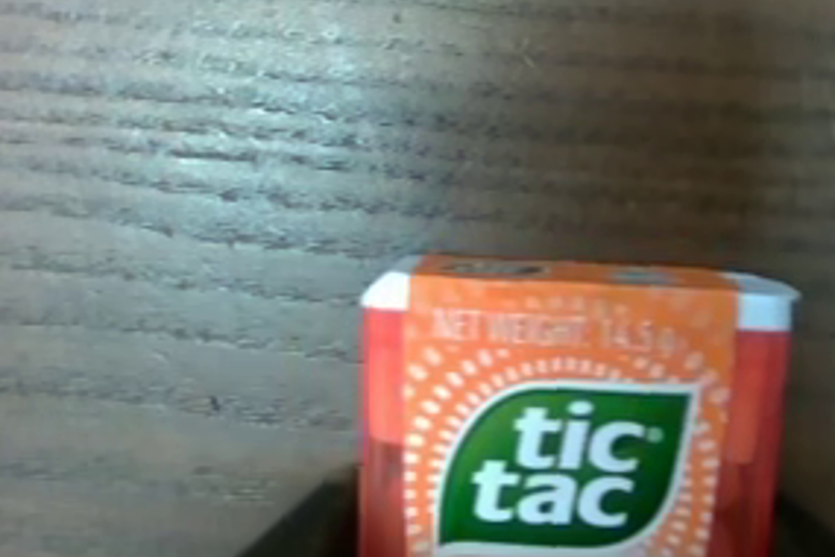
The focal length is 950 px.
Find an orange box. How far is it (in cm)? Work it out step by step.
Location: (572, 385)
Opposite edges: (362, 489), (772, 501)
Apparent size = √((772 - 362)² + (501 - 489)²) = 410 px
Physical size ≈ 3.3 cm
Depth = focal length · physical size / apparent size = 950 · 3.3 / 410 = 7.6 cm
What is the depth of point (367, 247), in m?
0.096
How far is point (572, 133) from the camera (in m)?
0.096
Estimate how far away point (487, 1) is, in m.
0.096
